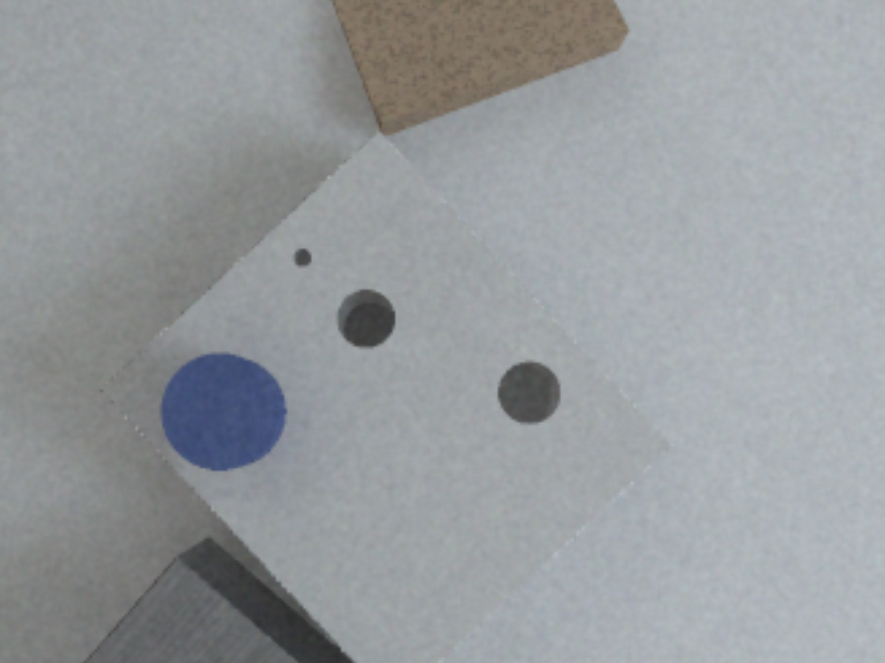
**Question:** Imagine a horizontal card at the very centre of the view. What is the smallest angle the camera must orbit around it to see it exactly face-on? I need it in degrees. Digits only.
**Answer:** 4

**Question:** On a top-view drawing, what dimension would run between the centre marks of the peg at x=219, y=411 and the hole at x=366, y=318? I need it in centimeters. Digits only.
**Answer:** 4

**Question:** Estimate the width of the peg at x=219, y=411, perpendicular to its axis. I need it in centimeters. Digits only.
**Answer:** 3

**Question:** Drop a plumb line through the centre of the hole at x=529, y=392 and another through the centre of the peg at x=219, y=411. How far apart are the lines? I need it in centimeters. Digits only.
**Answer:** 7

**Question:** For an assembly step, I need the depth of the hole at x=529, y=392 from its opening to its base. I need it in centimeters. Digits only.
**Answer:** 2

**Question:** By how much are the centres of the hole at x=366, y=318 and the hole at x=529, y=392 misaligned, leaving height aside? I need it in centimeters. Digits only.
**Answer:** 4

